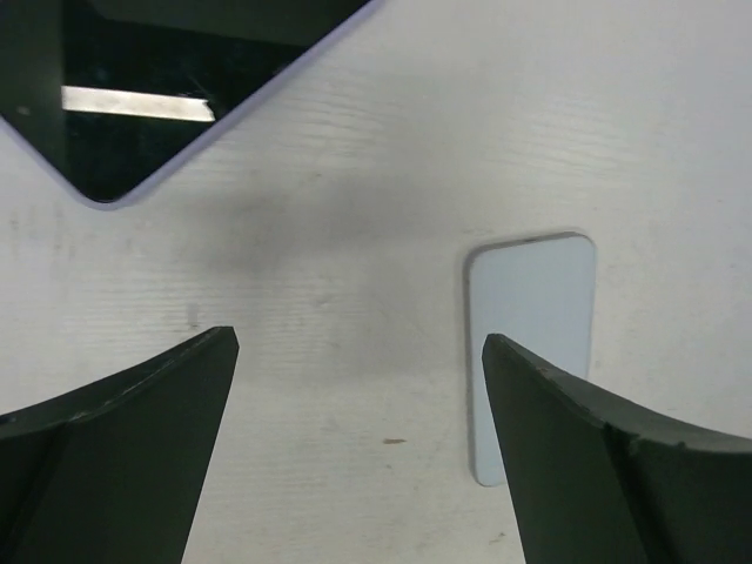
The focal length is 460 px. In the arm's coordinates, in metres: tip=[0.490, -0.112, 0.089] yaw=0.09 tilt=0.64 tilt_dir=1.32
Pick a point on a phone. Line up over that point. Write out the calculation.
Phone: at (119, 88)
Going straight down, the gripper lands at: (329, 281)
Gap right in the image ≈ -0.076 m
Gap up in the image ≈ 0.080 m
Image right, in the arm's axes = (cos(yaw), sin(yaw)) = (cos(0.09), sin(0.09)) = (0.996, 0.090)
Image up, in the arm's axes = (-sin(yaw), cos(yaw)) = (-0.090, 0.996)
Move = gap right · image right + gap up · image up = -0.076 · (0.996, 0.090) + 0.080 · (-0.090, 0.996) = (-0.083, 0.073) m
Goal = tip + move = (0.490, -0.112) + (-0.083, 0.073) = (0.407, -0.039) m
Length of the move = √((-0.083)² + 0.073²) = 0.111 m
Lined up already (within 0.02 m)? 0.111 ≥ 0.02, so no
